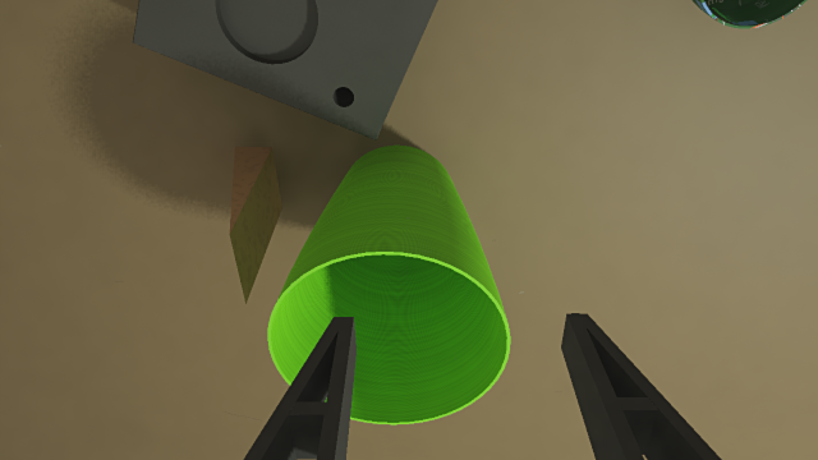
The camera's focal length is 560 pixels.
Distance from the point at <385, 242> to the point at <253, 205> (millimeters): 101 mm
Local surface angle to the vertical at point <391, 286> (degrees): 9°
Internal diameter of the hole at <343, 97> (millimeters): 10 mm
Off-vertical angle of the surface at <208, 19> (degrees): 90°
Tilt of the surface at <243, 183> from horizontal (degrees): 90°
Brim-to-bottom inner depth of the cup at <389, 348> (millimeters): 118 mm
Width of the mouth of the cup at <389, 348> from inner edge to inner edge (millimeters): 97 mm
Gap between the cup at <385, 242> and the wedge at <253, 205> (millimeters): 24 mm
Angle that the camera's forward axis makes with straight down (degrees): 34°
